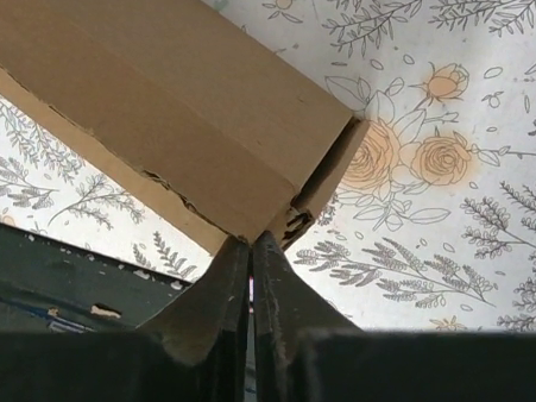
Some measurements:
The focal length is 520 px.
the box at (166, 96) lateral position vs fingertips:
left 2.7 cm
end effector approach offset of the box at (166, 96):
4.2 cm
